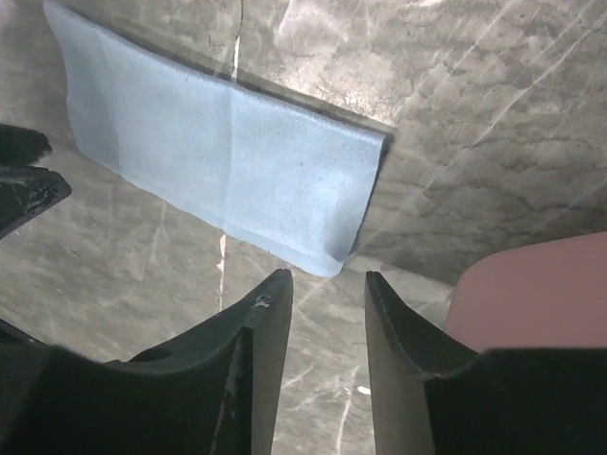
> How far does point (x=468, y=131) lie from the point of view of this shot (cm)?
Estimated at 12.2 centimeters.
> does point (x=65, y=80) exceed 8 centimeters in distance from the camera
Yes
> Quick one: point (x=231, y=324) or point (x=437, y=217), which is farther out from the camera?
Probably point (x=437, y=217).
> So how far away from us is point (x=228, y=78) in this picture (cm)?
That's 15.1 centimeters.
> From this vantage point, how far off is point (x=136, y=58) (cm)?
I'd estimate 16.3 centimeters.
> what depth is point (x=418, y=83) at
(Unit: cm)
Depth: 12.2 centimeters.
> Estimate how far point (x=437, y=217) lies from point (x=231, y=324) in the physical scene. (Unit: cm)
Roughly 8.2 centimeters in a straight line.
> Straight-line distance, point (x=228, y=78) to point (x=468, y=131) (cm)?
Roughly 8.5 centimeters.
